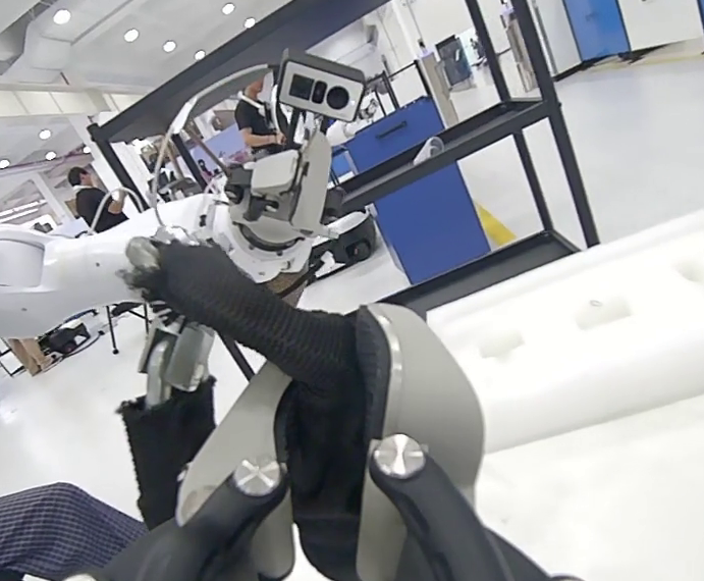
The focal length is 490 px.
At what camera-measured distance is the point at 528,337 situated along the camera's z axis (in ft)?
1.454

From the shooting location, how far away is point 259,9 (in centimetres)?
610.4

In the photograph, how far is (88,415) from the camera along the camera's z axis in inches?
121.67

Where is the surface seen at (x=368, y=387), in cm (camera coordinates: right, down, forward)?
(0.2, 2.1, 10.5)

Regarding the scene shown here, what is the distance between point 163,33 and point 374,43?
2.695 meters

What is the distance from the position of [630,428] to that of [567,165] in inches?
24.43

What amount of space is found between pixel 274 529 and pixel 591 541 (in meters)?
0.273

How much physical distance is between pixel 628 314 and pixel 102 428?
304.5cm

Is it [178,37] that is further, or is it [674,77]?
[178,37]

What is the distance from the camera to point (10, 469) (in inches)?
108.27

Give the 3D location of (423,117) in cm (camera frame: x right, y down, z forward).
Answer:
(24.8, -63.5, 188.3)

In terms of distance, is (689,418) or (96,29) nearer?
(689,418)

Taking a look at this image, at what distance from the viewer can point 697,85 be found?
3.494 metres

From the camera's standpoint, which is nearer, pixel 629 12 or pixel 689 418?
pixel 689 418

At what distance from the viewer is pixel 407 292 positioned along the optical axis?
145.9 cm

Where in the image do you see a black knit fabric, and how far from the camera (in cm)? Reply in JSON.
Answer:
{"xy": [257, 314], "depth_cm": 10.6}

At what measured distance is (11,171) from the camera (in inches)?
221.85

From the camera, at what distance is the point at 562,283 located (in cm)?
49.5
